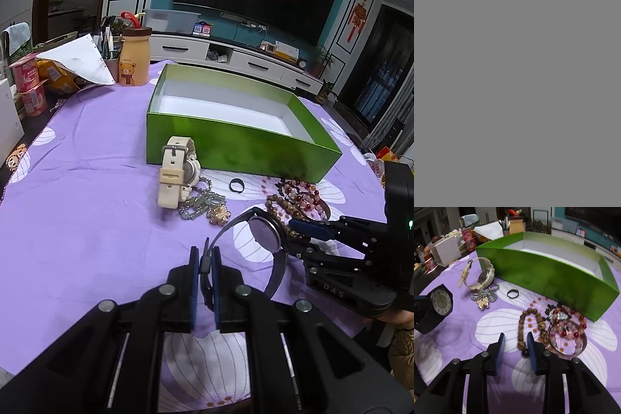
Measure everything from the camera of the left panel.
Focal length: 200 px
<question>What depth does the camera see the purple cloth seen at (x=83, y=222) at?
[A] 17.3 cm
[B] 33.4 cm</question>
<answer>A</answer>
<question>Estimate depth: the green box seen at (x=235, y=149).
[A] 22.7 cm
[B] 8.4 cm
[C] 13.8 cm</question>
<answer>A</answer>
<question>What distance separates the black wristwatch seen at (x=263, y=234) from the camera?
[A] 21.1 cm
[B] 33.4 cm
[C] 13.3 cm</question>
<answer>C</answer>
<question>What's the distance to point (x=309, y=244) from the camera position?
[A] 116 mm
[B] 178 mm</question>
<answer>B</answer>
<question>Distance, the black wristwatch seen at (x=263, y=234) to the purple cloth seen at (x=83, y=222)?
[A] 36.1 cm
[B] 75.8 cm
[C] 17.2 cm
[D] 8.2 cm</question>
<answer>C</answer>
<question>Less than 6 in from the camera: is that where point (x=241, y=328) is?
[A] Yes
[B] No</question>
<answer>A</answer>
